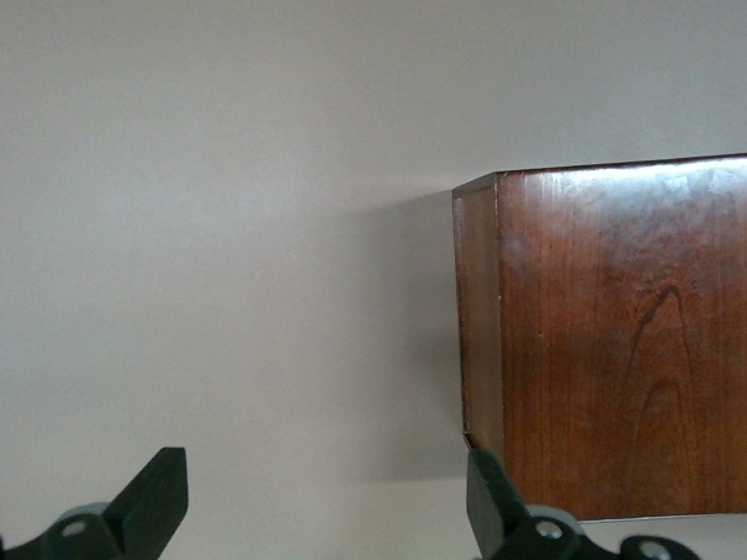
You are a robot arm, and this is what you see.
At what distance from the camera does the dark reddish-brown box at (603,273) appear in cm? Use a full sentence. Answer: Along the camera's viewing axis, the dark reddish-brown box at (603,273) is 43.2 centimeters out.
Looking at the image, how far left or right of the fingertips is the dark reddish-brown box at (603,273) in cm? Use a full sentence. Answer: The side offset from the fingertips to the dark reddish-brown box at (603,273) works out to 23.4 centimeters to the right.
Vertically, in the gripper's view, how far is the dark reddish-brown box at (603,273) from the jaws' center line in cm? Use a full sentence. Answer: In the eye-in-hand camera, the up/down gap between the gripper's aim and the dark reddish-brown box at (603,273) is 5.7 centimeters up.
